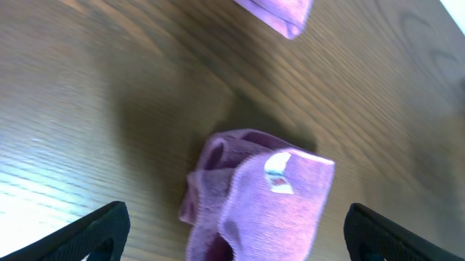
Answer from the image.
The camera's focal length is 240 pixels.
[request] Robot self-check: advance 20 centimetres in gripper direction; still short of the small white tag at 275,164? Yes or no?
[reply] no
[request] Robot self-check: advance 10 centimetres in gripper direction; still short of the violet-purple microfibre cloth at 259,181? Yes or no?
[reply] no
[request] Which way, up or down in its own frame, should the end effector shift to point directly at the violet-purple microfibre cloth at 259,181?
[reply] down
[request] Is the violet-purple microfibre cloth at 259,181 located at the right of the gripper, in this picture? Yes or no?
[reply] yes
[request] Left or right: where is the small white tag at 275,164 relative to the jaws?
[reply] right
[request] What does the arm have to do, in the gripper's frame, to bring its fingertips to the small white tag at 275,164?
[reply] 3.3 centimetres right, 3.5 centimetres down and 8.8 centimetres forward
